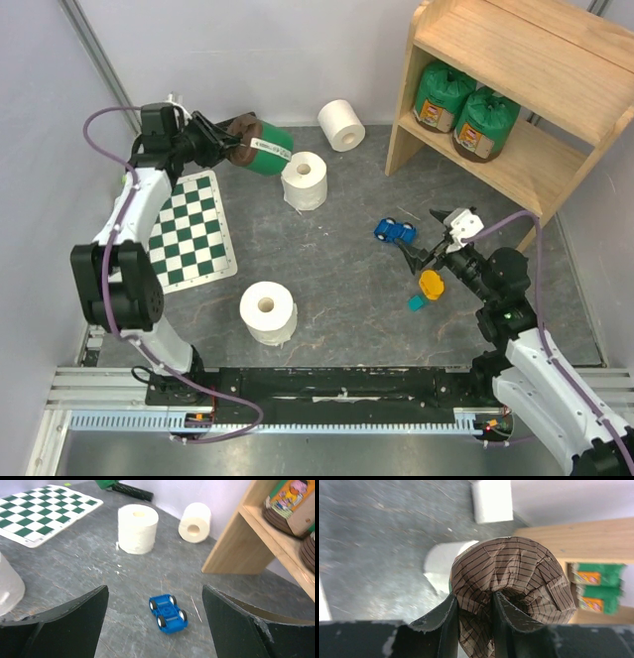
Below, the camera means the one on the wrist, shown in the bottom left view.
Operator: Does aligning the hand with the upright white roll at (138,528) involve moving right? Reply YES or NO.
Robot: NO
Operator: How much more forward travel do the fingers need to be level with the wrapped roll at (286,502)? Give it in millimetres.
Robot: roughly 154 millimetres
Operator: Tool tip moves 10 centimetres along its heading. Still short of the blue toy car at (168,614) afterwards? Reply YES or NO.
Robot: NO
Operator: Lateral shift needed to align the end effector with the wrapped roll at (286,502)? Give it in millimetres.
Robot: right: 200 millimetres
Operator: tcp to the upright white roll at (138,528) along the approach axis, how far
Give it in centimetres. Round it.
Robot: roughly 26 centimetres
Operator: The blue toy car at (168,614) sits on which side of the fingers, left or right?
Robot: right
